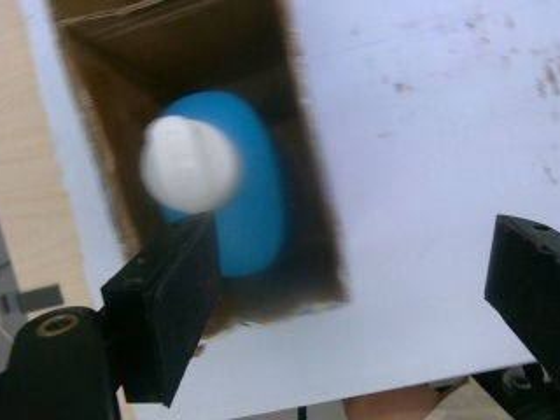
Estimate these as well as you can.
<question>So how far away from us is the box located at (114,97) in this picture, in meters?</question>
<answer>Looking through the camera, the box located at (114,97) is about 0.187 m away.</answer>
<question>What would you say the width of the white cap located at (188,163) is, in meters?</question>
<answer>A gripper closing on the white cap located at (188,163) needs an opening of about 0.033 m.</answer>
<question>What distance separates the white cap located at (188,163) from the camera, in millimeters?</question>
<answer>The white cap located at (188,163) sits 128 mm from the camera.</answer>
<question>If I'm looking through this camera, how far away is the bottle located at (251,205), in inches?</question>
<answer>From the lens, the bottle located at (251,205) is about 6.1 in away.</answer>
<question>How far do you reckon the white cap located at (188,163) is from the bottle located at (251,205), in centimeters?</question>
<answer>The vector from the white cap located at (188,163) to the bottle located at (251,205) has a length of 3.4 cm.</answer>
